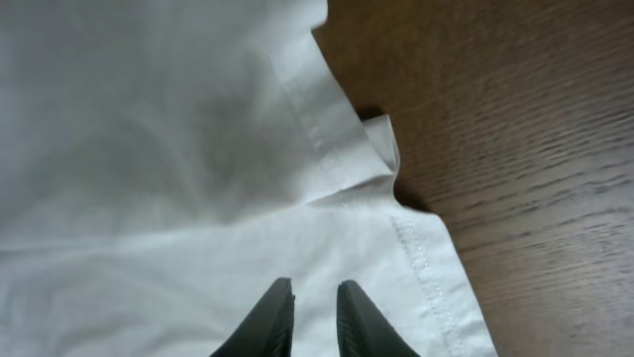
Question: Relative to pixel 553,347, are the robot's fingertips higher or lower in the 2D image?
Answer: higher

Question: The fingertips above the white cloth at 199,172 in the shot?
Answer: no

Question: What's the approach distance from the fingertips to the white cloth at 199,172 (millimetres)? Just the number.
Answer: 71

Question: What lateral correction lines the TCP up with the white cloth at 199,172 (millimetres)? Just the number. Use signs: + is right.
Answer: -56

